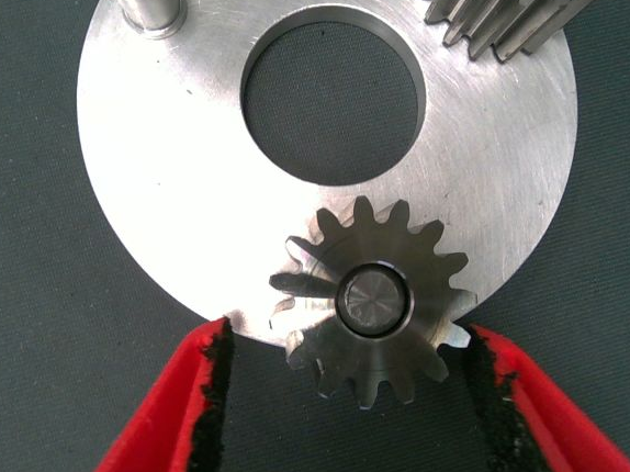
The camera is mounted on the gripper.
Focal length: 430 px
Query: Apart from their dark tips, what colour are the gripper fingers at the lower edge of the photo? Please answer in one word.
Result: Red
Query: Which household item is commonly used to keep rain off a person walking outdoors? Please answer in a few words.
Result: An umbrella
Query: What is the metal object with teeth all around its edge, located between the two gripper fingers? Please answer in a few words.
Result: A metal gear
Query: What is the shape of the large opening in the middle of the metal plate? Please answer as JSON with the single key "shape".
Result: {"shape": "circle"}
Query: How much further away from here is the point at 113,70 than the point at 338,377?
Result: 0.02 metres.
